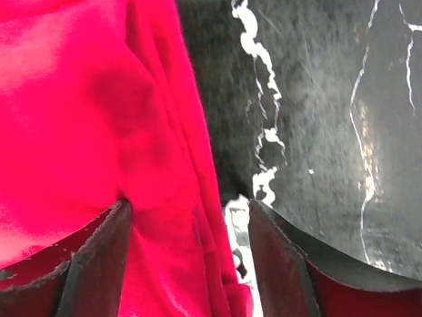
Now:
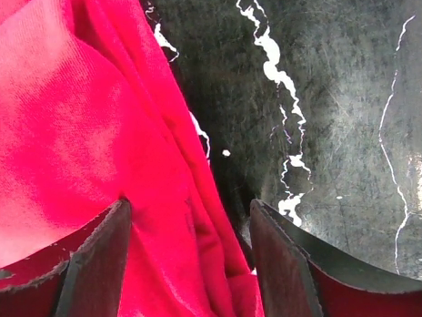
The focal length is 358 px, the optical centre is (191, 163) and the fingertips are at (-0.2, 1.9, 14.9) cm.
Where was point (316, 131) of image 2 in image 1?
[290, 106]
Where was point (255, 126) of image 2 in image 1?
[231, 99]
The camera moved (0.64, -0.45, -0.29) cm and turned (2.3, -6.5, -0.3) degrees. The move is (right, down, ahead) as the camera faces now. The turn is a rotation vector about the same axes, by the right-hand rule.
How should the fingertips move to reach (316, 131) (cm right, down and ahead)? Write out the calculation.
Match in image 1: (290, 106)
Lens distortion: small
Corrected for the turn = (290, 106) rotated by (-2.3, 6.5, 0.3) degrees = (335, 119)
Shift in x = 335 - 316 = 19 px
Pixels from centre = 335 - 191 = 144 px
Depth = (focal length * move right - pixels from centre * move ahead) / shift = (358 * 0.64 - 144 * (-0.29)) / 19 = (229.12 - (-41.76)) / 19 = 270.88 / 19 = 14.3 cm
Right of the camera = (x - centre x) * depth / focal length = (316 - 191) * 14.3 / 358 = 5.0 cm
Down from the camera = (y - centre y) * depth / focal length = (131 - 163) * 14.3 / 358 = -1.3 cm
From the fingertips = (right, down, depth) - fingertips = (5.0, -1.3, 14.3) - (-0.2, 1.9, 14.9) = (5.2, -3.2, -0.6) cm
Between the fingers? no
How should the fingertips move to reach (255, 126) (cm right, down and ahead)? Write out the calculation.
Match in image 1: (231, 99)
Lens distortion: small
Corrected for the turn = (231, 99) rotated by (-2.3, 6.5, 0.3) degrees = (273, 113)
Shift in x = 273 - 255 = 18 px
Pixels from centre = 273 - 191 = 82 px
Depth = (focal length * move right - pixels from centre * move ahead) / shift = (358 * 0.64 - 82 * (-0.29)) / 18 = (229.12 - (-23.78)) / 18 = 252.9 / 18 = 14.1 cm
Right of the camera = (x - centre x) * depth / focal length = (255 - 191) * 14.1 / 358 = 2.5 cm
Down from the camera = (y - centre y) * depth / focal length = (126 - 163) * 14.1 / 358 = -1.5 cm
From the fingertips = (right, down, depth) - fingertips = (2.5, -1.5, 14.1) - (-0.2, 1.9, 14.9) = (2.7, -3.4, -0.8) cm
Between the fingers? no
